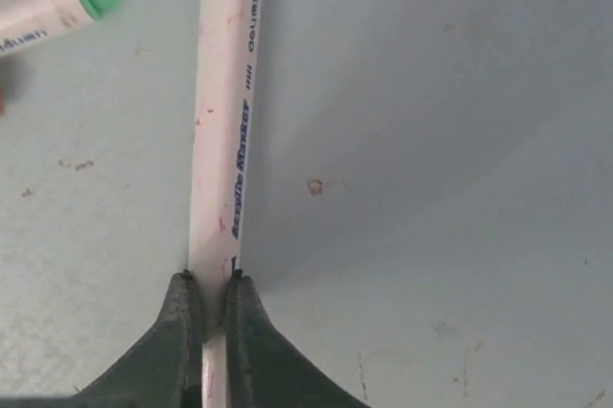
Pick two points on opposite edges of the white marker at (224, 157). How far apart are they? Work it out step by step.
Real span ≈ 1.2 cm
Endpoints: (193, 156), (246, 159)
Apparent span = √((246 - 193)² + (159 - 156)²) = 53 px
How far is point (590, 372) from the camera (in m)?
0.162
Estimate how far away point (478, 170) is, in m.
0.142
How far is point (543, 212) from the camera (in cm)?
14.6
